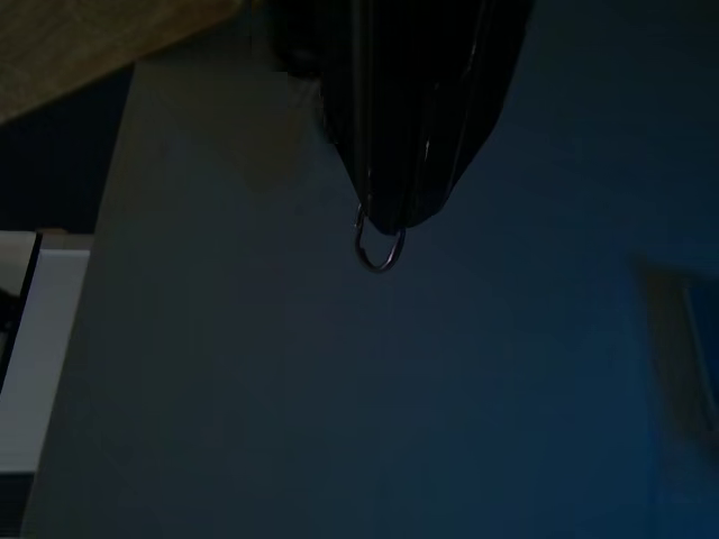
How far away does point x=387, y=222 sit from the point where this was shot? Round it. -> Around 10 cm
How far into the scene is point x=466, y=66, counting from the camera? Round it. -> Around 6 cm
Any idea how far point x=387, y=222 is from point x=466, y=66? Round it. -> Around 4 cm
